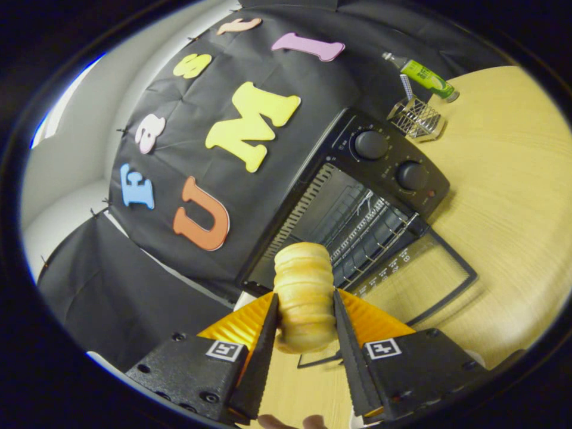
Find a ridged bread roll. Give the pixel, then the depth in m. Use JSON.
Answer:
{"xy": [303, 295], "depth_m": 0.121}

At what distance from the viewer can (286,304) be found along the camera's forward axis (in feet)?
0.394

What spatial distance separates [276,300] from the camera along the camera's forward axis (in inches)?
4.97

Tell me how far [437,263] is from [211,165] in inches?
32.03

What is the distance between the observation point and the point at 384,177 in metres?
0.180

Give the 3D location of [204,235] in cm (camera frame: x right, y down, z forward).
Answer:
(-37.7, 10.6, 83.5)

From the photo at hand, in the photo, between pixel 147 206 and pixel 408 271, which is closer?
pixel 408 271

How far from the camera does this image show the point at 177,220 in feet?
2.856

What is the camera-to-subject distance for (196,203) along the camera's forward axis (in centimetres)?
81.1

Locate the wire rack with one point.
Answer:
(367, 232)

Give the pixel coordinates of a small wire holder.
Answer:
(415,119)

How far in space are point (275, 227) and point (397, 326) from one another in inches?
6.97

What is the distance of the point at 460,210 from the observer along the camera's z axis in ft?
0.522

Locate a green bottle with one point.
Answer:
(427, 77)

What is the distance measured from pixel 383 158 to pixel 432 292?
166 millimetres

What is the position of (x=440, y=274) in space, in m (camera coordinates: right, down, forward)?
(0.155, 0.070, 0.143)

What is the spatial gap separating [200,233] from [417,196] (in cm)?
86.2

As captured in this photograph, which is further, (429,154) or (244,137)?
(244,137)

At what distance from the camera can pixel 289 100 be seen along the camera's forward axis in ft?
1.905

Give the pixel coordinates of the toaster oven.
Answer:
(350, 202)

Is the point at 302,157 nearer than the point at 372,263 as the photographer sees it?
No

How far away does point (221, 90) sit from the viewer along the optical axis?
667 mm
